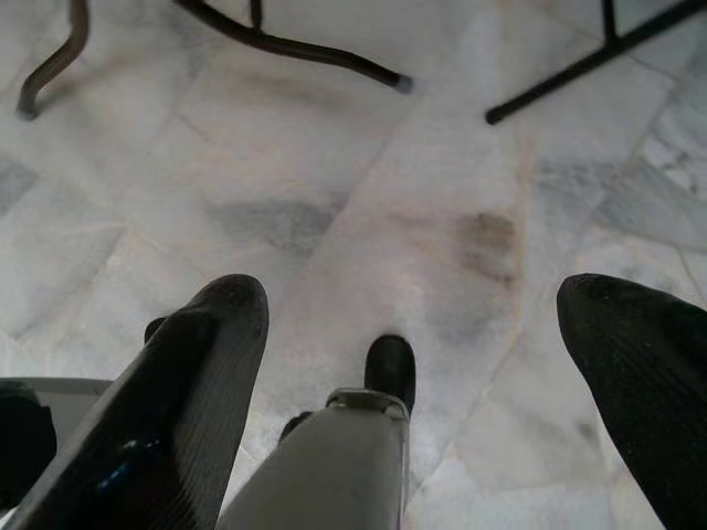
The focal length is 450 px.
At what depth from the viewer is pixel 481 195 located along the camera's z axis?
669 mm

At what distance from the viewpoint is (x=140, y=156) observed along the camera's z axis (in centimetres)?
72.5

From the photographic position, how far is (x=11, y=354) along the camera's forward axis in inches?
27.58

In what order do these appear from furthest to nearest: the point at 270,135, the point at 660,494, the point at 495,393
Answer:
the point at 270,135, the point at 495,393, the point at 660,494

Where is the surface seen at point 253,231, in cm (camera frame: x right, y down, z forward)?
(-15.9, -4.1, 69.0)

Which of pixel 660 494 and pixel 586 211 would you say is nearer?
pixel 660 494

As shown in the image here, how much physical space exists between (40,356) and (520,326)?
29.33 inches

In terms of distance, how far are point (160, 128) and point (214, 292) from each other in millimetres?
738

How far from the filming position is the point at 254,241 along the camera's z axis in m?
0.688

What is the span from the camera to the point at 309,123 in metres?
0.703

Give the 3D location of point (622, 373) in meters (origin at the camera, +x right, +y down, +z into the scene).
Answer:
(0.046, 0.020, 0.077)

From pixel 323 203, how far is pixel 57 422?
1.442 feet

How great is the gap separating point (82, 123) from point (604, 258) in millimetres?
868

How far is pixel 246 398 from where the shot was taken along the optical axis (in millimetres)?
91

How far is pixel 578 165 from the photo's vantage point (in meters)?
0.664

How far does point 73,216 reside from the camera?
72.1 centimetres

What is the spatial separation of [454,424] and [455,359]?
0.302ft

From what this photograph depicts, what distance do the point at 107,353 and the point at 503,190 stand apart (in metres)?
0.661

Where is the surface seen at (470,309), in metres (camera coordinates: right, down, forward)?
(0.167, 0.076, 0.649)

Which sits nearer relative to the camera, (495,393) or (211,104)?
(495,393)

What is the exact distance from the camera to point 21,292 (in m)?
0.712

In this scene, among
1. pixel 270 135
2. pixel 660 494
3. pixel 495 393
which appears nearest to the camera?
pixel 660 494
